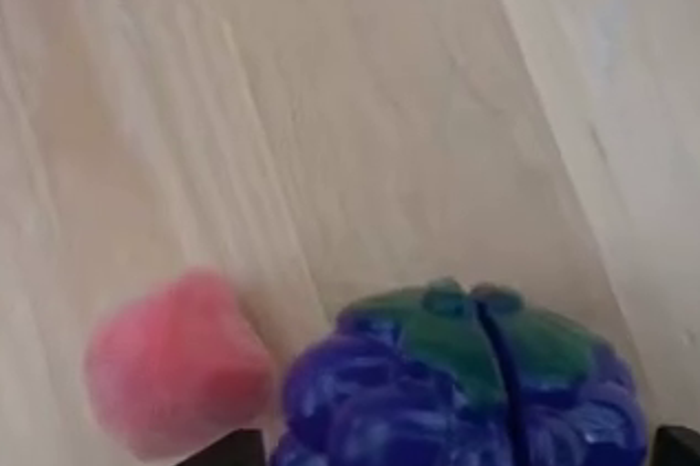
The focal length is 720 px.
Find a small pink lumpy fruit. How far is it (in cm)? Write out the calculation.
Position in the image: (175, 356)
Opposite edges: (95, 414), (252, 329)
Span in pixels = √((252 − 95)² + (414 − 329)²) = 179 px
Physical span ≈ 3.0 cm
Distance from the camera = focal length × physical span ÷ span in pixels = 720 × 3.0 ÷ 179 = 12.1 cm
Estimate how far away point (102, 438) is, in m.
0.138
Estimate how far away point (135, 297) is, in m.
0.138
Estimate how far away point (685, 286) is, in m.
0.113
